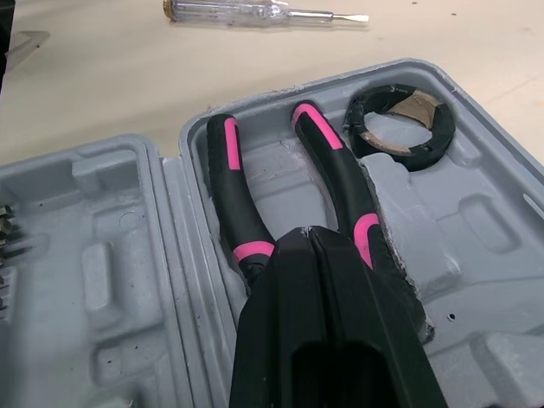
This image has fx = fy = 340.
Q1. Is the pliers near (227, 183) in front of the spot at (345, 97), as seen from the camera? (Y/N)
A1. Y.

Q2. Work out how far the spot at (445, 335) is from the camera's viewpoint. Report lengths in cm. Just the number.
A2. 9.9

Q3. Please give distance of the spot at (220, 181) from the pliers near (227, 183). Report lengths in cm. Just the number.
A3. 0.3

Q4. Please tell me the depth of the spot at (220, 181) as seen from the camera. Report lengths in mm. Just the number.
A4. 119

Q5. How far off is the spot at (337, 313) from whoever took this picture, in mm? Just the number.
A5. 59

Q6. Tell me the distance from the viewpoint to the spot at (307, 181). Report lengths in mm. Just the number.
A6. 137

